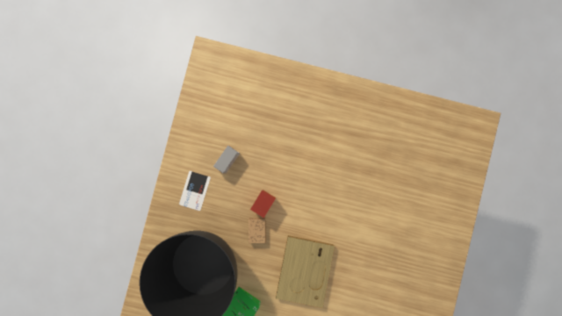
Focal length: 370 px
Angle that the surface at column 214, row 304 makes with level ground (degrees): 79 degrees
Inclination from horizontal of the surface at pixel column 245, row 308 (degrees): 32 degrees
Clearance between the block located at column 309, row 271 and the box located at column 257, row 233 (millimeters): 50 millimetres
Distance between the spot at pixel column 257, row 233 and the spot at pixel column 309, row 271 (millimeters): 151 millimetres
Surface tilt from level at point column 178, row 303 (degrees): 79 degrees
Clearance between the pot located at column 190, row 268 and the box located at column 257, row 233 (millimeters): 42 millimetres
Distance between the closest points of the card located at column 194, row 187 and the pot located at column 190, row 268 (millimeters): 52 millimetres
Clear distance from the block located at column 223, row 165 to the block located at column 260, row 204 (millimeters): 95 millimetres
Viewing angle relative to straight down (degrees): 2 degrees
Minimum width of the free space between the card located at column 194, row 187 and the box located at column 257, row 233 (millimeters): 119 millimetres
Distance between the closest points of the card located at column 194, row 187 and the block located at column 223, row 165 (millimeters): 29 millimetres
